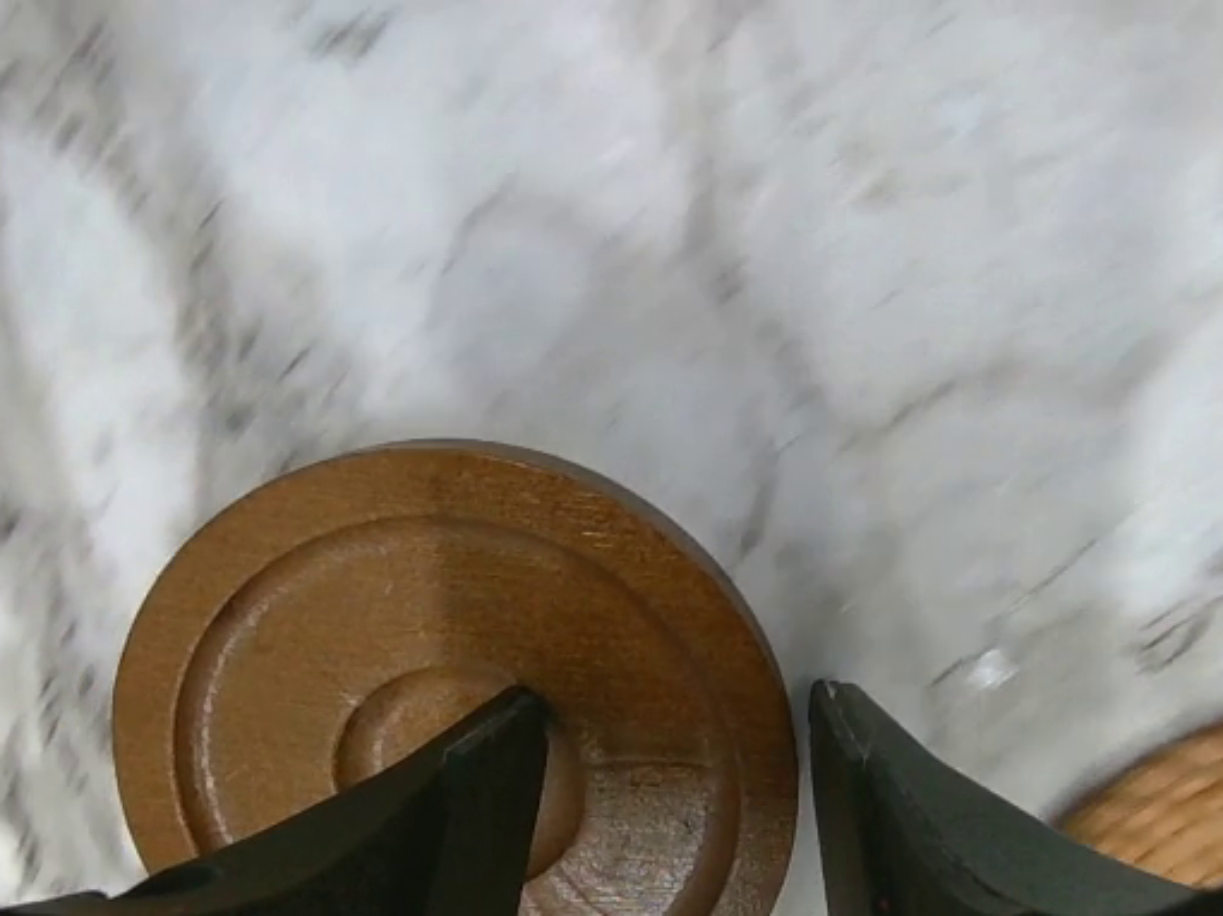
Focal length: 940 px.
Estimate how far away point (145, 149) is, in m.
0.133
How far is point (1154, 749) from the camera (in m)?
0.154
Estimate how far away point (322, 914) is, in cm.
6.7
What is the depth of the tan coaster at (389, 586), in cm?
14.8
